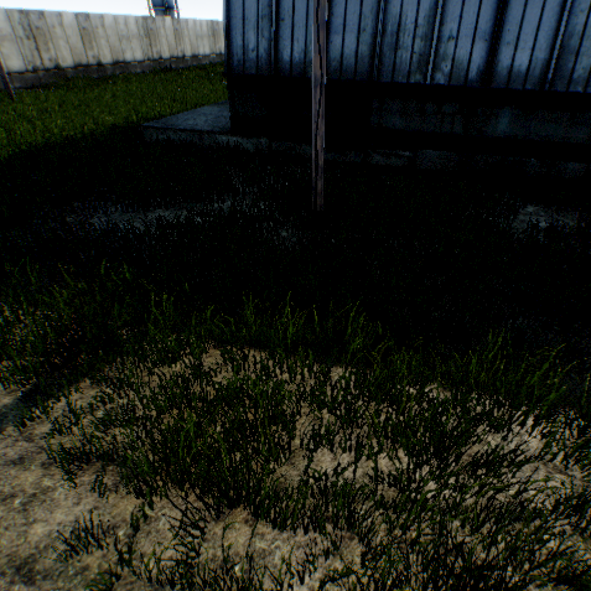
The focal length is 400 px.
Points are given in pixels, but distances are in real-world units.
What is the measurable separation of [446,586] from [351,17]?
12357 millimetres

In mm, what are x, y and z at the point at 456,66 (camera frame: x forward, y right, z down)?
(10293, 4215, -5852)

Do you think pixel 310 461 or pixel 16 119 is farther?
pixel 16 119

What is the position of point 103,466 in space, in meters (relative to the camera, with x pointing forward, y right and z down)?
(3.54, -1.66, 1.52)

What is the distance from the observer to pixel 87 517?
332 cm

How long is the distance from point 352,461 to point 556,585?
5.89ft

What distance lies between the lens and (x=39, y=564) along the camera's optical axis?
3.03 m

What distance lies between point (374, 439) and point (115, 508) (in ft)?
7.81

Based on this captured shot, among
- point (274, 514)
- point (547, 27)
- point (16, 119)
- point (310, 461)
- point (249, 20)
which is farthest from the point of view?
point (16, 119)

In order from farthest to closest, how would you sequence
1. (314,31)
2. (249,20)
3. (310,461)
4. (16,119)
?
1. (16,119)
2. (249,20)
3. (314,31)
4. (310,461)

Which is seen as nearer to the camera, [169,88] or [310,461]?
[310,461]

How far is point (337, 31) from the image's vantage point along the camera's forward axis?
10963mm

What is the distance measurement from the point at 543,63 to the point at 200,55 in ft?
127

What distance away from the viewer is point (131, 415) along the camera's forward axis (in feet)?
12.7

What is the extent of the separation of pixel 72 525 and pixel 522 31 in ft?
41.9

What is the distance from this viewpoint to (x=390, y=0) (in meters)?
10.4

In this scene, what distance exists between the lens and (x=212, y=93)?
2273 cm

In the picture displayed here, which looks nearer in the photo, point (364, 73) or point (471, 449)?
point (471, 449)

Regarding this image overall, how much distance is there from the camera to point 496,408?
4.10 meters

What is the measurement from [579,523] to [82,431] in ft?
14.7

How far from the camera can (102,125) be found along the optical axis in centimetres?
1518

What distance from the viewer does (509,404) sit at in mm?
3939

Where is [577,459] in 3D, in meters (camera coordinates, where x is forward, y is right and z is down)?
(3.48, 2.71, 1.57)
